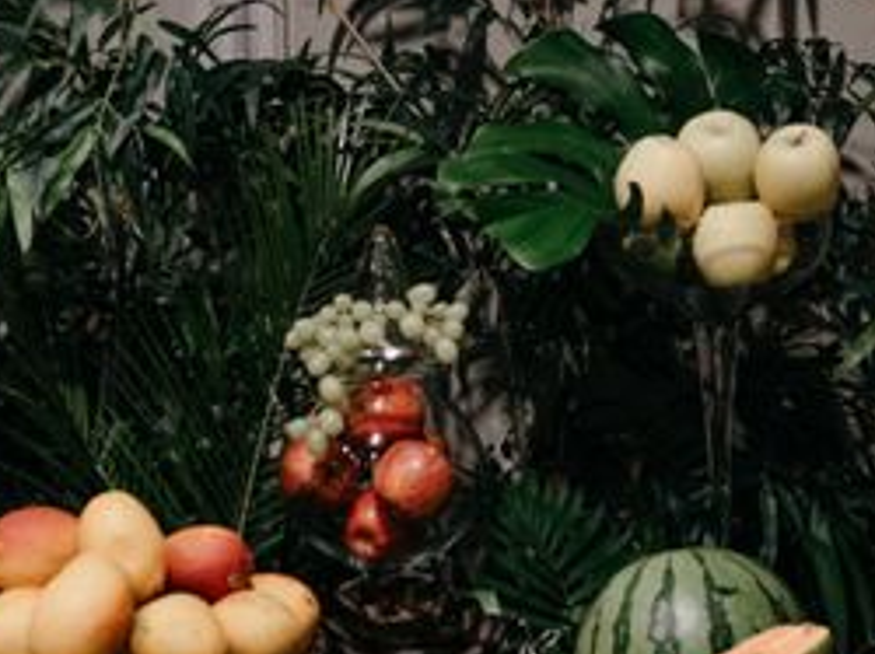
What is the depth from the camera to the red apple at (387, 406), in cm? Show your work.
Opposite edges: (348, 416), (428, 416)
True size across the view ~ 10.3 cm
Apparent size = 428 - 348 = 80 px
Focal length ~ 2350 px
Depth = focal length * true size / apparent size = 2350 * 10.3 / 80 = 302.6 cm
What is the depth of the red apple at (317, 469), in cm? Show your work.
Opposite edges: (280, 473), (354, 473)
True size across the view ~ 9.6 cm
Apparent size = 354 - 280 = 74 px
Depth = focal length * true size / apparent size = 2350 * 9.6 / 74 = 304.9 cm
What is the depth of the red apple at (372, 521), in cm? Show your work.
Opposite edges: (368, 486), (367, 564)
True size across the view ~ 10.0 cm
Apparent size = sqrt((368 - 367)**2 + (564 - 486)**2) = 78 px
Depth = focal length * true size / apparent size = 2350 * 10.0 / 78 = 301.3 cm
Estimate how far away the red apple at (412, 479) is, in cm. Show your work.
Opposite edges: (372, 479), (453, 479)
True size across the view ~ 10.4 cm
Apparent size = 453 - 372 = 81 px
Depth = focal length * true size / apparent size = 2350 * 10.4 / 81 = 301.7 cm
